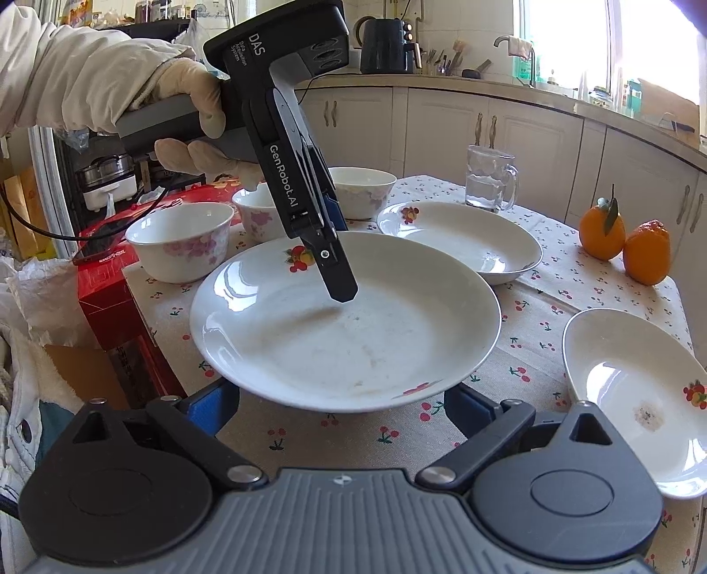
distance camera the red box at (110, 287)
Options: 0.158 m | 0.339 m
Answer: 0.339 m
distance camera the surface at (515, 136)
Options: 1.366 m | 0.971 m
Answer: 0.971 m
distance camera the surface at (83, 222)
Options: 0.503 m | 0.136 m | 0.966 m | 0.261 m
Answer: 0.966 m
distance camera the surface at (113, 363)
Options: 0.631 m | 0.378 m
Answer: 0.631 m
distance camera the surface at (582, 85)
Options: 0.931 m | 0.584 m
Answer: 0.931 m
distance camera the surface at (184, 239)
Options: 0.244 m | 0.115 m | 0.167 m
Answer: 0.244 m
